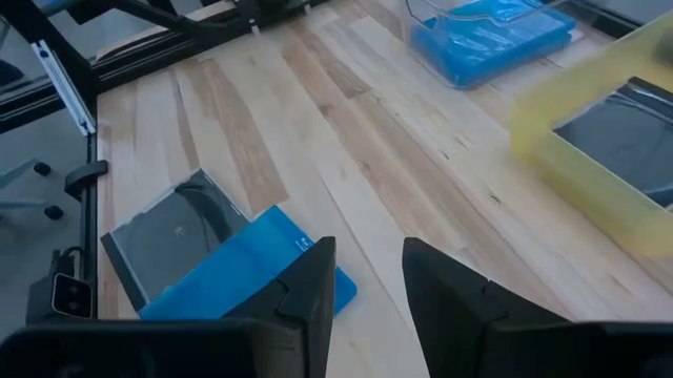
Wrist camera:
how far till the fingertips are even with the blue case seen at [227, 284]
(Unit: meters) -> Approximately 0.190 meters.
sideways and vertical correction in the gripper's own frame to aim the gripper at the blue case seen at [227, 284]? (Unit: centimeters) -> You'd move 12.1 centimeters left and 15.2 centimeters down.
